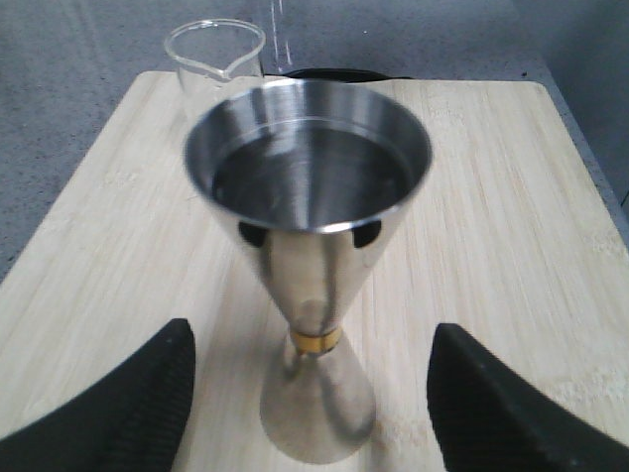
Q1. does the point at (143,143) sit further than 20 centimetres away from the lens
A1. yep

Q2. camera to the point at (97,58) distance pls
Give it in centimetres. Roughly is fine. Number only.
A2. 39

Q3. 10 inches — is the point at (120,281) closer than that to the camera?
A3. yep

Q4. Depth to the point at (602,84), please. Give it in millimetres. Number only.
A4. 818

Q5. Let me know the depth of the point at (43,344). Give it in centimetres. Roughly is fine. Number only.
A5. 20

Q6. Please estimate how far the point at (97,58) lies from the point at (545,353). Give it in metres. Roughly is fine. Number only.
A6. 0.38

